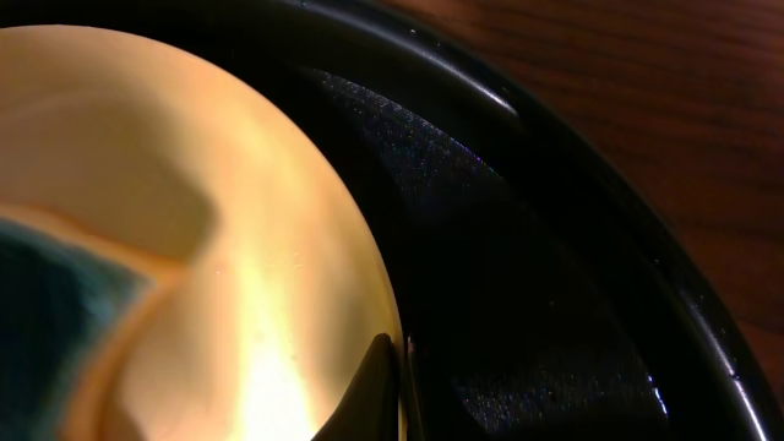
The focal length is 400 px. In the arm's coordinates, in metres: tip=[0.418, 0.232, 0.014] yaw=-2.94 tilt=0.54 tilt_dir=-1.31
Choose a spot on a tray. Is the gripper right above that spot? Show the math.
Tray: at (527, 281)
Going straight down, the gripper lands at: (390, 349)
Offset right in the picture ≈ 0.039 m
Offset up in the picture ≈ 0.020 m
Picture right, in the arm's axes = (cos(yaw), sin(yaw)) = (cos(-2.94), sin(-2.94)) = (-0.980, -0.200)
Picture up, in the arm's axes = (-sin(yaw), cos(yaw)) = (0.200, -0.980)
Move = offset right × picture right + offset up × picture up = 0.039 × (-0.980, -0.200) + 0.020 × (0.200, -0.980) = (-0.034, -0.027) m
Goal = tip + move = (0.418, 0.232) + (-0.034, -0.027) = (0.384, 0.205) m
Length of the move = √((-0.034)² + (-0.027)²) = 0.043 m
Lined up (within 0.02 m)? 0.043 ≥ 0.02, so no
